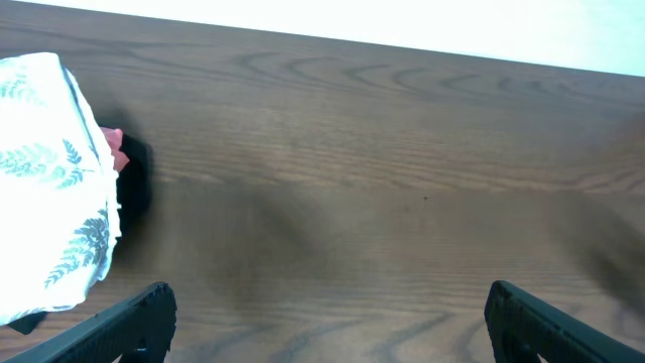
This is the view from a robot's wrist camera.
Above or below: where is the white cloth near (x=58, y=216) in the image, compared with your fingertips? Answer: above
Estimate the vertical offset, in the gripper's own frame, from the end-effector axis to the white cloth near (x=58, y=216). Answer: 59 mm down
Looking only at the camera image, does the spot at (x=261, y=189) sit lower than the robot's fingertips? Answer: no
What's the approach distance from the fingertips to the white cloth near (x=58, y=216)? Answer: approx. 138 mm
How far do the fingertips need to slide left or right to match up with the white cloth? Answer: 201 mm left
